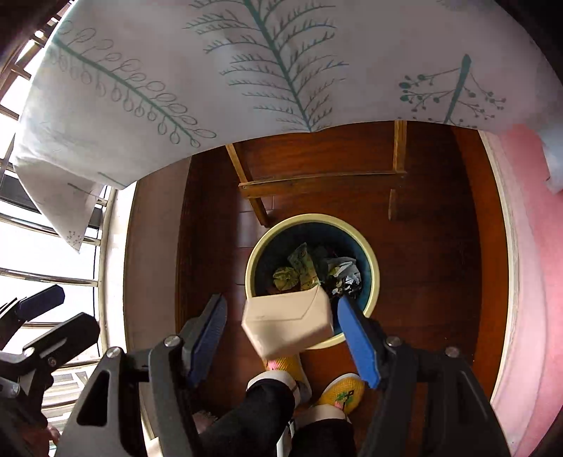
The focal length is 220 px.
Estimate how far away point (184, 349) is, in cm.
6.9
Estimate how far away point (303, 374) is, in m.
0.547
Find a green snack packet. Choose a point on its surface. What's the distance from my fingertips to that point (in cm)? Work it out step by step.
Where the fingertips would meet: pixel (284, 300), depth ~ 12.9 cm
Green snack packet: pixel (286, 278), depth ~ 47.6 cm
Ahead = object depth - fingertip depth = 47.6 - 12.9 = 34.7 cm
Right of the fingertips ~ 0.8 cm
Down from the fingertips ~ 4.6 cm
Distance = sqrt(ahead**2 + right**2 + down**2) = sqrt(34.7**2 + 0.8**2 + 4.6**2) = 35.0 cm
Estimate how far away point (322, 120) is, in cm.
12.0
